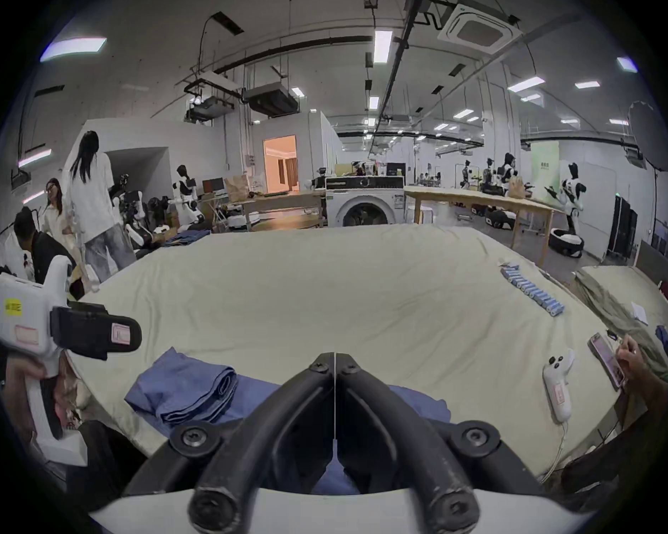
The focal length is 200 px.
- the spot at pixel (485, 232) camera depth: 303 cm
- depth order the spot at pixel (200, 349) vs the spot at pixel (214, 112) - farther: the spot at pixel (214, 112)
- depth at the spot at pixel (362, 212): 150 cm
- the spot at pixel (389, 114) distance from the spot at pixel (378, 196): 783 cm
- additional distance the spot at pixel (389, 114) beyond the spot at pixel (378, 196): 507 cm
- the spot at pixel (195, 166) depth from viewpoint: 415 cm
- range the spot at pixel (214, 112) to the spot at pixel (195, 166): 175 cm
